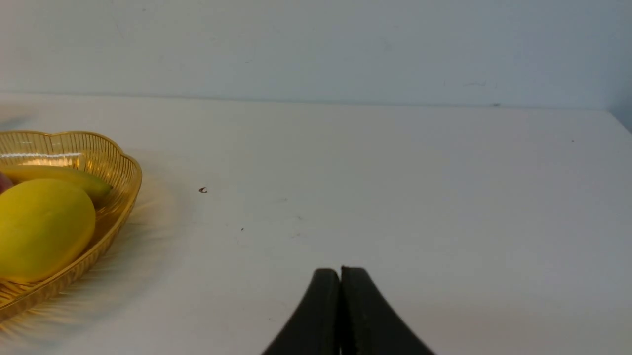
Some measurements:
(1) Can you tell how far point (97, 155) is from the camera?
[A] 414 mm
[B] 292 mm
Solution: A
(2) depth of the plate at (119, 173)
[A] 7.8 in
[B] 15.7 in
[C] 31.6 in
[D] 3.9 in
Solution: B
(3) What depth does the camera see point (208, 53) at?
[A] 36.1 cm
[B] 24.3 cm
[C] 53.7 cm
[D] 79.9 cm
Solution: C
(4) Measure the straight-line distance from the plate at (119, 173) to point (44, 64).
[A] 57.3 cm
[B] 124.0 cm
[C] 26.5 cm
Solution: C
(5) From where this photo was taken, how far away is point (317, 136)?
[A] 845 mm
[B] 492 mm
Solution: B
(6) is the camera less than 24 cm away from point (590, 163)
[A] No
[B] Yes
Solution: A
